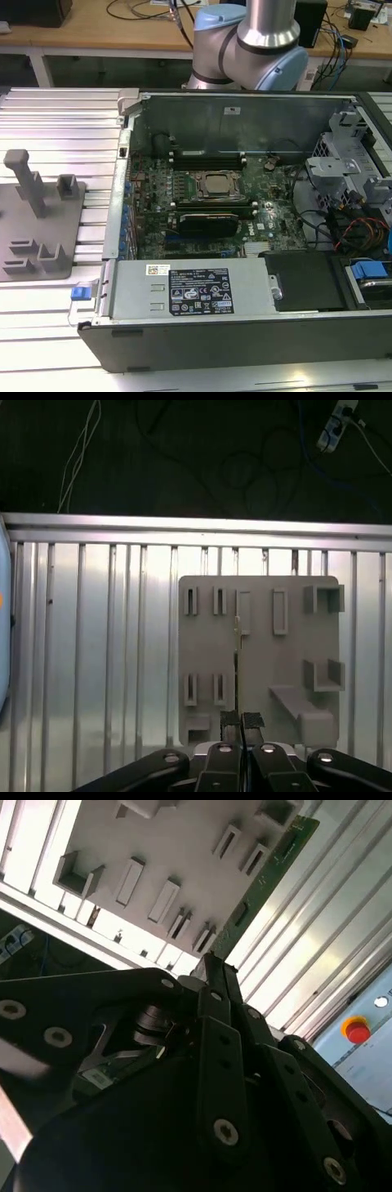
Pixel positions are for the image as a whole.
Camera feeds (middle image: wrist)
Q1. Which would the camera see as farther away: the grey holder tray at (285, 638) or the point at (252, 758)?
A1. the grey holder tray at (285, 638)

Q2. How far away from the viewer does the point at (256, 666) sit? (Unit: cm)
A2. 41.2 centimeters

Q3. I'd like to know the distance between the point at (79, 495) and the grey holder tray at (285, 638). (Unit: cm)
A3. 112.6 centimeters

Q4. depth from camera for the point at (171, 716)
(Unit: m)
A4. 0.422 meters

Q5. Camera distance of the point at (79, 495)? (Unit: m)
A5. 1.286 meters

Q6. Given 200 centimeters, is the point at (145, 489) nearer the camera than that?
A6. yes

